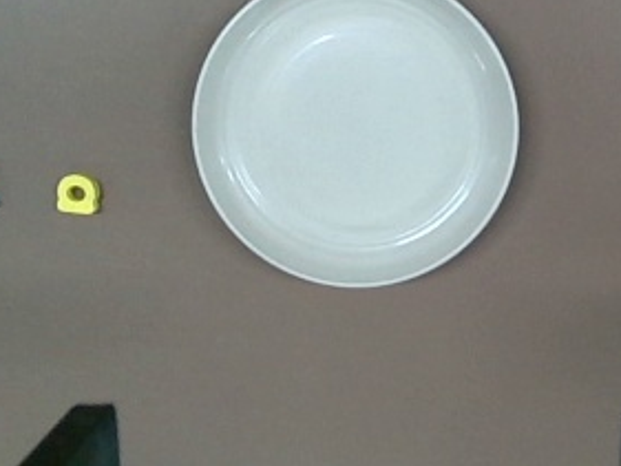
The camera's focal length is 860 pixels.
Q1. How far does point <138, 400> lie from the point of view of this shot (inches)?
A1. 24.1 inches

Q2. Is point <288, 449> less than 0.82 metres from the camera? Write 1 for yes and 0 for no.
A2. 1

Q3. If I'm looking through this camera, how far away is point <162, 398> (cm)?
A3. 61.0 centimetres

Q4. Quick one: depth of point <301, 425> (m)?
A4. 0.601 metres

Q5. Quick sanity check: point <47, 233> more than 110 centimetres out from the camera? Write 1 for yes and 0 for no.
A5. 0

